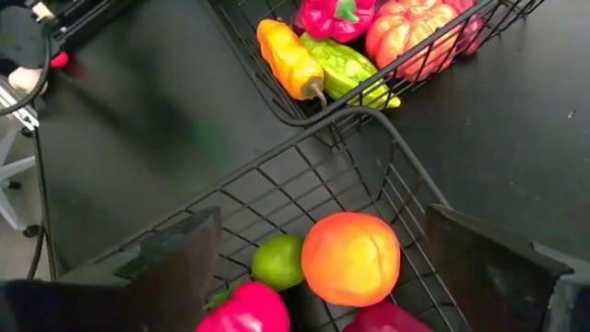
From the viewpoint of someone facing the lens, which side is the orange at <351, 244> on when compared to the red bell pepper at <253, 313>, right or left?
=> left
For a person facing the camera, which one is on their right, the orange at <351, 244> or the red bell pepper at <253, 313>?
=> the red bell pepper
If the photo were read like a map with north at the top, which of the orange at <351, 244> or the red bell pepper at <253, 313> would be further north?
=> the orange
